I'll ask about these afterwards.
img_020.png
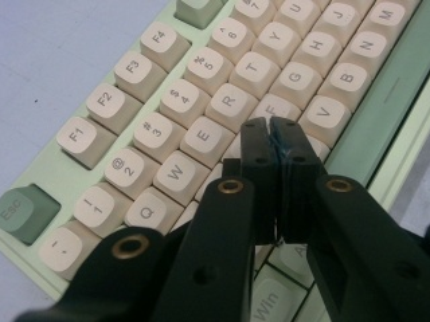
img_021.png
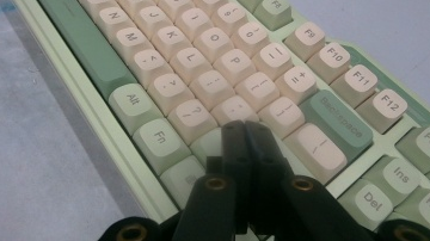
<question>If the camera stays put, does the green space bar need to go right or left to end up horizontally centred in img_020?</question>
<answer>left</answer>
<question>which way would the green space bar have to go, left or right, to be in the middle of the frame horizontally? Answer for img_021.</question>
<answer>right</answer>
